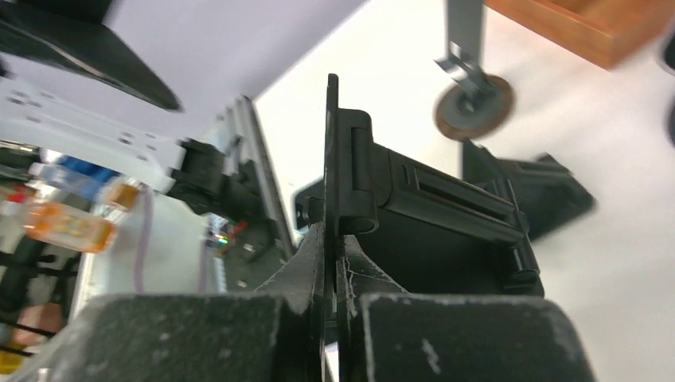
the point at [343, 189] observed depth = 11.4 cm
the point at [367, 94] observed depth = 53.7 cm
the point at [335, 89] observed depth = 12.4 cm
